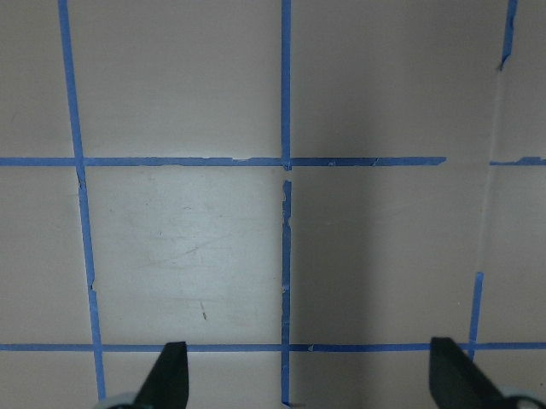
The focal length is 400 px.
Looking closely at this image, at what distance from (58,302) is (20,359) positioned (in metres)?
0.099

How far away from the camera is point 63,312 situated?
499 millimetres

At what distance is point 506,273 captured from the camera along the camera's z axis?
49.3 cm

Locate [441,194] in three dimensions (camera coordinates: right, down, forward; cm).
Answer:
(19.8, -1.4, 47.2)

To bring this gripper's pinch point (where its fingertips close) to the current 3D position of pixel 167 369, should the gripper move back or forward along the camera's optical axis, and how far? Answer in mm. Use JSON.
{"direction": "back", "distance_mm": 37}

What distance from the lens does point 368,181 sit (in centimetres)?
46.8

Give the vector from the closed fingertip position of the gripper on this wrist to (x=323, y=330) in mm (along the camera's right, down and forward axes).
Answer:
(49, 102, 347)

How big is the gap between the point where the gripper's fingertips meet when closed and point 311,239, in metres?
0.324

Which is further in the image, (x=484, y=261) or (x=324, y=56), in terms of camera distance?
(x=484, y=261)

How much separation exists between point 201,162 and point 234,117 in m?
0.065

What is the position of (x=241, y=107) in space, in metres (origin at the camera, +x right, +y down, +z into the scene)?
(-0.038, -0.112, 0.449)

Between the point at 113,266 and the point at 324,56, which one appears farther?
the point at 113,266

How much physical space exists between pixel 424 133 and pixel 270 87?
0.608ft

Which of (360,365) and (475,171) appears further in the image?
(360,365)

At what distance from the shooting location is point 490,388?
111mm

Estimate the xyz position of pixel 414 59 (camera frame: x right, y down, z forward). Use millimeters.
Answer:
(154, -164, 440)

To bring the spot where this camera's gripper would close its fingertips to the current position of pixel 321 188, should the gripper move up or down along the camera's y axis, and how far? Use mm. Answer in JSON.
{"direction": "up", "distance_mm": 78}

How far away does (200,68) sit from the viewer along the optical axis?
0.440 metres

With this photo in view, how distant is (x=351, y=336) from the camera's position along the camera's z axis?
509 mm

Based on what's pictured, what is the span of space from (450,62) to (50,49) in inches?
17.45

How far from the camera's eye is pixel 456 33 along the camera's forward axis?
43.5 cm

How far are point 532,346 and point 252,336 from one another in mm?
367

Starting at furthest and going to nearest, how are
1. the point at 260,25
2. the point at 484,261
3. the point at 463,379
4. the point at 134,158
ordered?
the point at 484,261 → the point at 134,158 → the point at 260,25 → the point at 463,379

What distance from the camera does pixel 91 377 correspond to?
0.518 meters

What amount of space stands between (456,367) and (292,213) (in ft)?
1.168

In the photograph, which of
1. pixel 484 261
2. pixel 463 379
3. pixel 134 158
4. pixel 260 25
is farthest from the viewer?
pixel 484 261

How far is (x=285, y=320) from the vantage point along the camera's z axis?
19.83 inches
